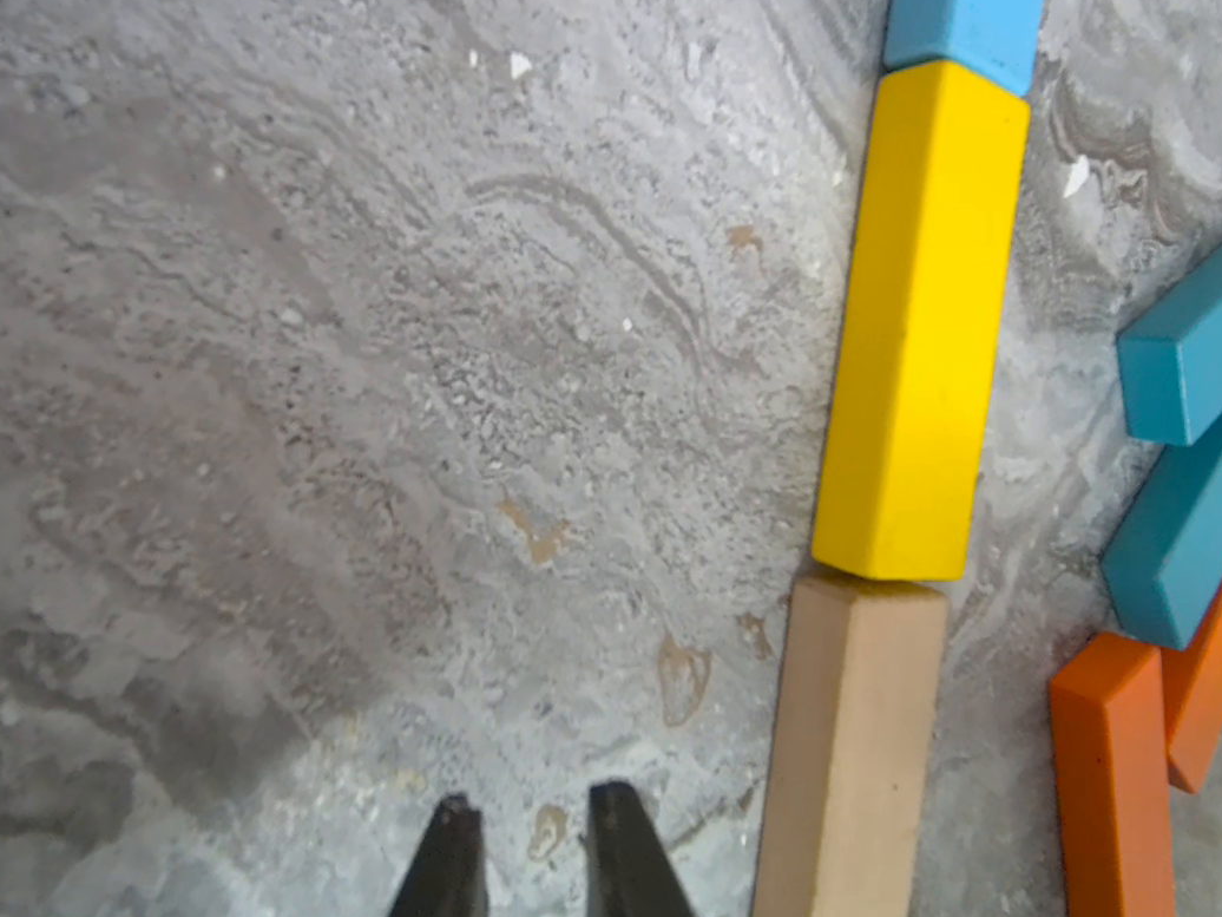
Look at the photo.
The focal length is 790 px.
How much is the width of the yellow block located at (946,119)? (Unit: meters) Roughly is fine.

0.03

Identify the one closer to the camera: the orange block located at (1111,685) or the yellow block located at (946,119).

yellow block

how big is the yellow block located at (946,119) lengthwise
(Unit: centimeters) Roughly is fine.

9

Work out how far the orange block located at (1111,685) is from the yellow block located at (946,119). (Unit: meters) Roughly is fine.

0.15

